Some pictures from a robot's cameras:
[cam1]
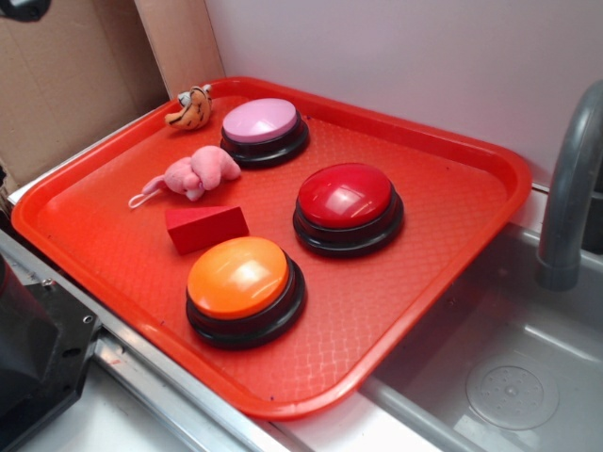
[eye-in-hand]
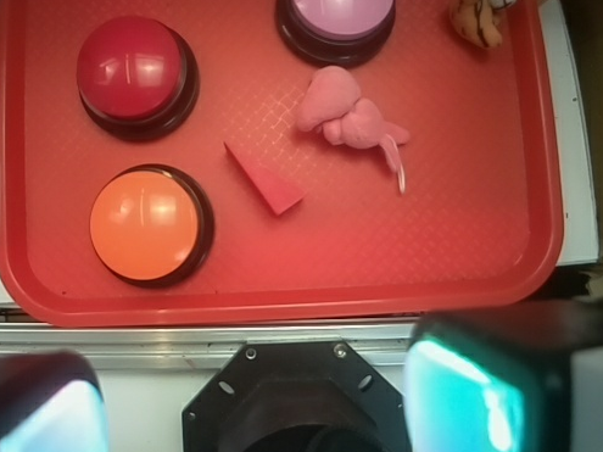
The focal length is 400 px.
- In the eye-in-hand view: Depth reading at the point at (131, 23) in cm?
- approx. 24.5 cm
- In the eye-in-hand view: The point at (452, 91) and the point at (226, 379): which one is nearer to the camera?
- the point at (226, 379)
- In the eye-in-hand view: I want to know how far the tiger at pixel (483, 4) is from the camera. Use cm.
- approx. 27.9 cm
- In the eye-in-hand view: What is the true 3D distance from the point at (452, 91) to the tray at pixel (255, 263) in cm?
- approx. 19.2 cm
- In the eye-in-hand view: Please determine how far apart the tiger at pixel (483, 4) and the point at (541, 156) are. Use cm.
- approx. 11.5 cm
